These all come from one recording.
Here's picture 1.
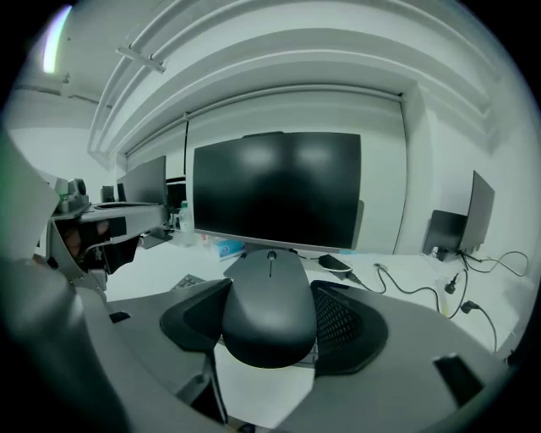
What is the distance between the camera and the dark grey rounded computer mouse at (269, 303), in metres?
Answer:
0.07
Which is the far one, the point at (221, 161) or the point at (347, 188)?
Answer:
point at (221, 161)
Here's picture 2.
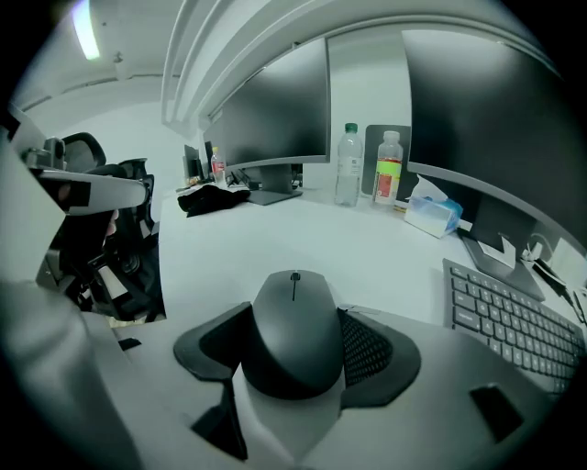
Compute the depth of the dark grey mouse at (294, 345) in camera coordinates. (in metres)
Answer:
0.06
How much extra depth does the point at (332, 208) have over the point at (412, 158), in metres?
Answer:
0.17
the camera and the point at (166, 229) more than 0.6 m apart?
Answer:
no
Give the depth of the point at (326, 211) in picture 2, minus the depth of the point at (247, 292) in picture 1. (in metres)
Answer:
0.26
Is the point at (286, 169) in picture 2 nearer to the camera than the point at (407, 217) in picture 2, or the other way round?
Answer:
point at (407, 217) in picture 2
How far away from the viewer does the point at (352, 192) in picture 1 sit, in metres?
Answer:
0.28
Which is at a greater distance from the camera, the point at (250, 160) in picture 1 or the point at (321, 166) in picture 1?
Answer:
point at (250, 160) in picture 1
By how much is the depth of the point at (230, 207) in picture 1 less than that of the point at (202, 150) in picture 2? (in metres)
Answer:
1.16
